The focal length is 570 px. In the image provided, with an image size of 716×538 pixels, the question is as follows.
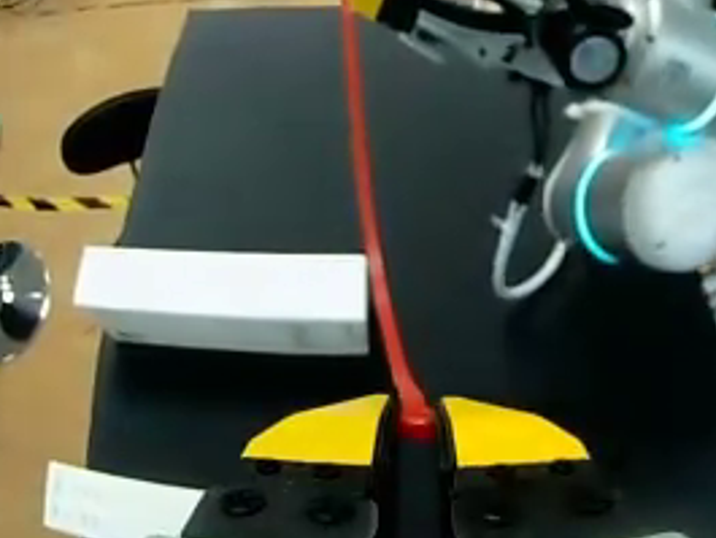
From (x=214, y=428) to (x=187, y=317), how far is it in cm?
13.3

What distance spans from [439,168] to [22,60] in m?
2.013

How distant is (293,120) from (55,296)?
113.1 centimetres

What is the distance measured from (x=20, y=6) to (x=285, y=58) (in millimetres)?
2089

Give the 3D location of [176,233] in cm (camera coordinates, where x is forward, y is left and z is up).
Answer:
(65.7, 21.5, 3.5)

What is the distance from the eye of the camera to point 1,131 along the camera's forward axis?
68.85 inches

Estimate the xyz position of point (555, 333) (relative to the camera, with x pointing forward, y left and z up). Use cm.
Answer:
(58.9, -20.8, -7.5)

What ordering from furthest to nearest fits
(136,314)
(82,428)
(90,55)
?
(90,55), (82,428), (136,314)

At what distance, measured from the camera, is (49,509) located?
1.370ft

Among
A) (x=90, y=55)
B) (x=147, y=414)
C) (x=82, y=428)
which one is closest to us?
(x=147, y=414)

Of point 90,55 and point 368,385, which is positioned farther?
point 90,55

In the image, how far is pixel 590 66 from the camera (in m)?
0.299

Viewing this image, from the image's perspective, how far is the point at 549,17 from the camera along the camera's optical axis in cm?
30.7

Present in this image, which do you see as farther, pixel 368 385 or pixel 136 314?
pixel 368 385

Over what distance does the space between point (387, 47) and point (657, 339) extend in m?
0.536

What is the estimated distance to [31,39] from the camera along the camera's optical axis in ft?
6.414

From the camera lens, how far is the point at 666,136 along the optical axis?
38.8 cm

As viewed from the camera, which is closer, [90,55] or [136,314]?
[136,314]

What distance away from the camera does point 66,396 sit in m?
1.367

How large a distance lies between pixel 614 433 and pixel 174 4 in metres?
2.147

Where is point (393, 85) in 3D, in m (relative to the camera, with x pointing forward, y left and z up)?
(0.744, -0.046, 0.247)

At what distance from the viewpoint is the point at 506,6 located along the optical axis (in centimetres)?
29.8

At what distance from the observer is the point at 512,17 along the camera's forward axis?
0.300 meters
